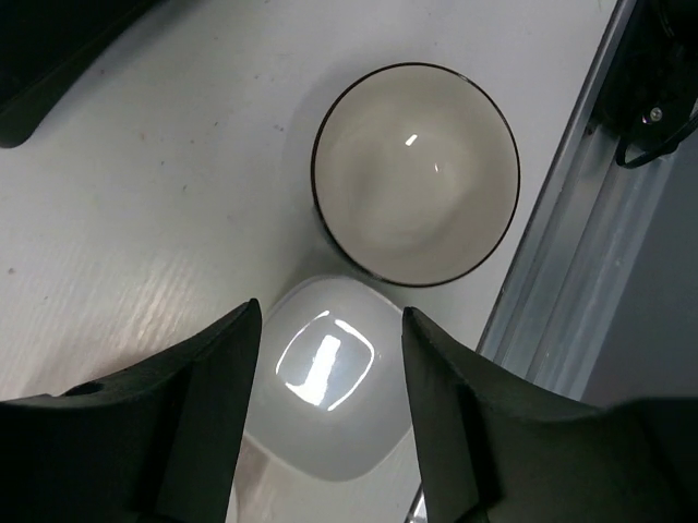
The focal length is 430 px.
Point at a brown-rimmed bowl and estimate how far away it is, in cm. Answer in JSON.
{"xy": [414, 173], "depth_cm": 27.8}
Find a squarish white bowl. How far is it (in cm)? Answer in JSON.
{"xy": [328, 381], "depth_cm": 26.7}
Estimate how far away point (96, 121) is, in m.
0.239
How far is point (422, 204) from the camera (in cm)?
28.0
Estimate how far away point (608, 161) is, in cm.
30.6
